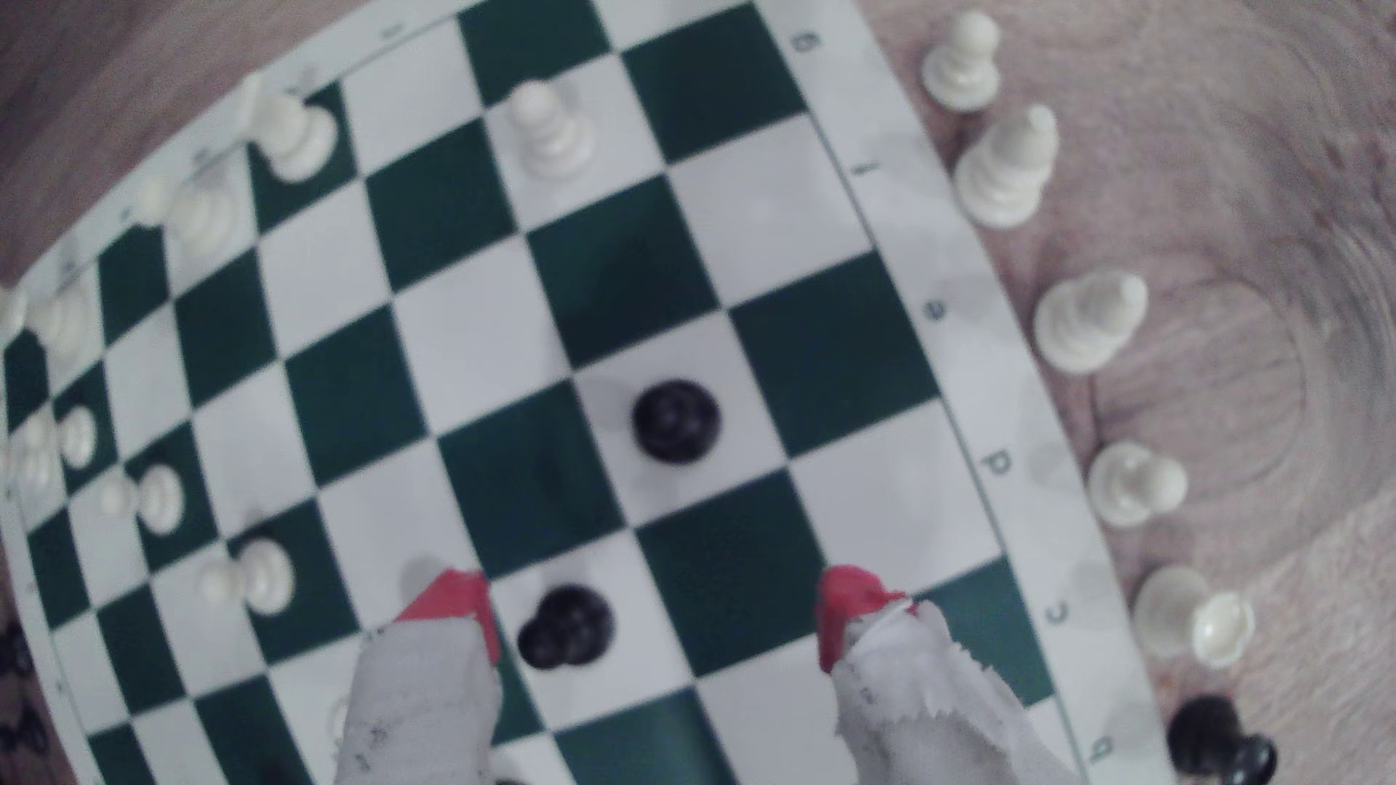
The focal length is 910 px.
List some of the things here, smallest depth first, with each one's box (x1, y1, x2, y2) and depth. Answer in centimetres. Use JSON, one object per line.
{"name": "white chess piece", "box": [1133, 565, 1256, 669], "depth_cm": 16.9}
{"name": "white chess piece", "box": [1033, 270, 1148, 374], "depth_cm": 17.0}
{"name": "black chess piece", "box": [632, 379, 721, 464], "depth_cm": 17.3}
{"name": "black chess piece", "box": [518, 585, 615, 670], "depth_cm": 17.6}
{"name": "white chess piece", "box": [1086, 440, 1188, 528], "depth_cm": 17.7}
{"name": "white chess piece", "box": [953, 105, 1059, 229], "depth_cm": 17.9}
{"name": "white chess piece", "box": [98, 469, 140, 519], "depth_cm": 18.2}
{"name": "white chess piece", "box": [920, 10, 1000, 112], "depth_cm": 19.3}
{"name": "white chess piece", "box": [199, 539, 294, 615], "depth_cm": 19.4}
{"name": "white chess piece", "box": [508, 80, 595, 179], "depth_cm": 19.7}
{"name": "white chess piece", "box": [137, 464, 185, 536], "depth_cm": 20.1}
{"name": "green and white chessboard", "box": [0, 0, 1174, 785], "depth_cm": 20.1}
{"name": "white chess piece", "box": [236, 73, 338, 183], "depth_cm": 20.2}
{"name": "white chess piece", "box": [135, 175, 236, 257], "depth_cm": 20.3}
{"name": "white chess piece", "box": [57, 406, 97, 469], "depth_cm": 20.8}
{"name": "white chess piece", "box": [26, 289, 89, 358], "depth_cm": 20.8}

